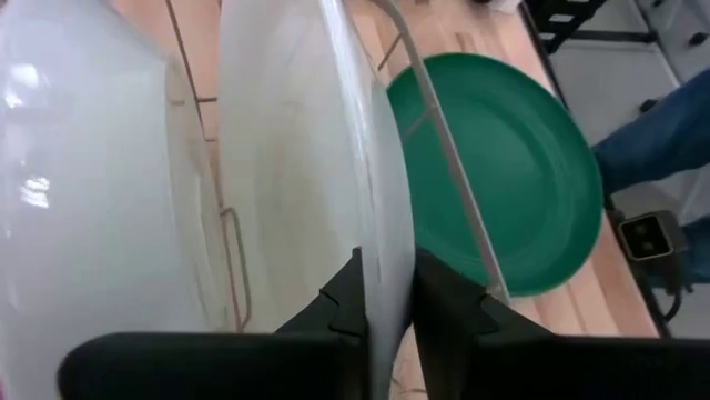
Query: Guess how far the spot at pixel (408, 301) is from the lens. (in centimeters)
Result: Around 8.9 centimeters
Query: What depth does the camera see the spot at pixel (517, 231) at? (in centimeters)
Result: Around 36.0 centimeters
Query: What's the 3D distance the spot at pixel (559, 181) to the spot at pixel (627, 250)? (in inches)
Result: Around 4.4 inches
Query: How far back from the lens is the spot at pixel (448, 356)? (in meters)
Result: Around 0.070 meters
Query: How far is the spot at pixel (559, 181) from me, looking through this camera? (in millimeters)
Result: Around 383 millimeters
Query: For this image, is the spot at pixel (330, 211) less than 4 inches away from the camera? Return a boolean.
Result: False
